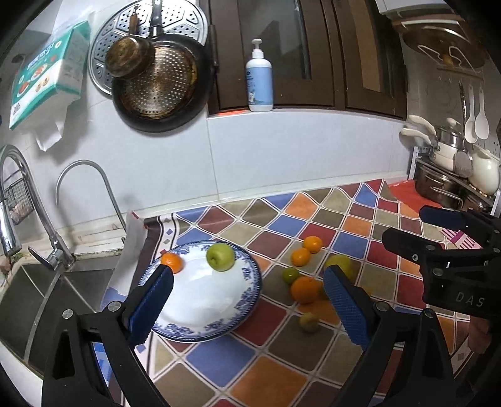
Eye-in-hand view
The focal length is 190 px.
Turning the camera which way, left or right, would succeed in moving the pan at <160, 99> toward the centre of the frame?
left
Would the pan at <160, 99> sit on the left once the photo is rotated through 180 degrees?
no
